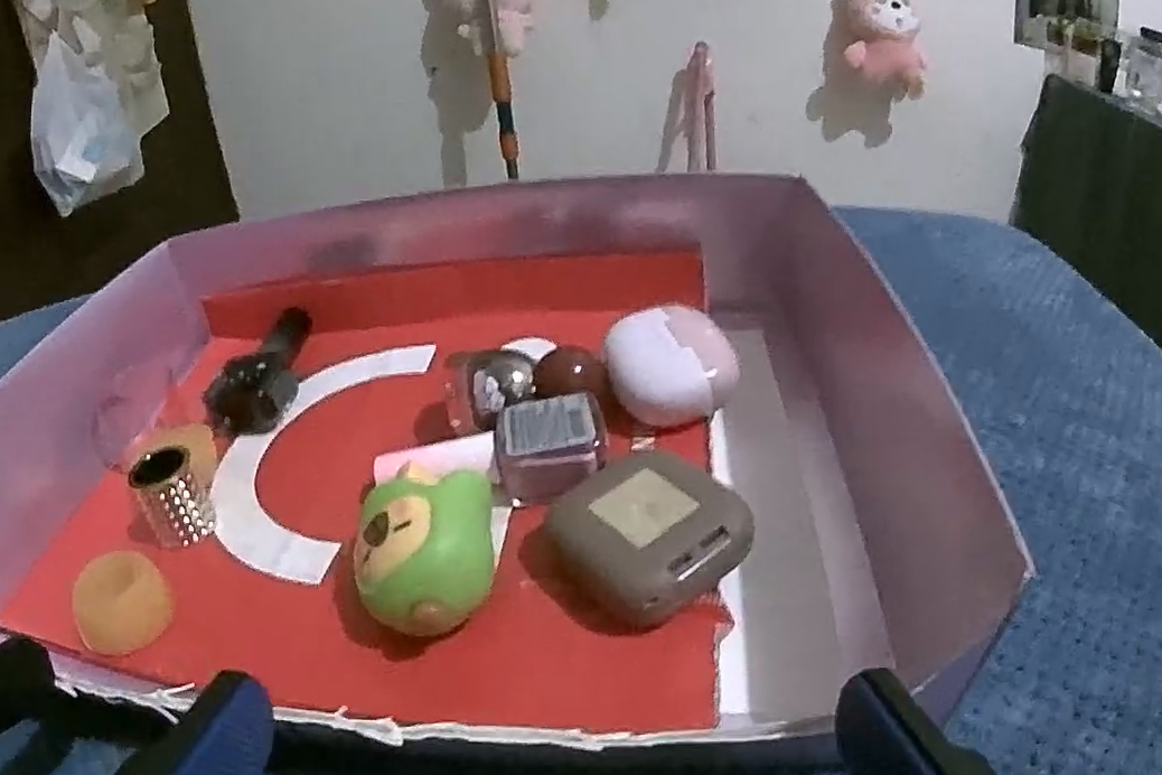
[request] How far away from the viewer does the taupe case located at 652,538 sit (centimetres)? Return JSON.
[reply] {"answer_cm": 17.7}
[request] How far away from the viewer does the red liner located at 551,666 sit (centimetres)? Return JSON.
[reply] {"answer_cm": 17.4}
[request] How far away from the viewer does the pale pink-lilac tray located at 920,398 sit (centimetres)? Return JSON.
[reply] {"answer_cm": 15.1}
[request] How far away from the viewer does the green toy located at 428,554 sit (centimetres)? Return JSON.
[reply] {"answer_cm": 16.8}
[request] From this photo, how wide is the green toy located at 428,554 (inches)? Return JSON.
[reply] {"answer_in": 1.5}
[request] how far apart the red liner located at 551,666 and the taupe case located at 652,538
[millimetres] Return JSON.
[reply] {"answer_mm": 43}
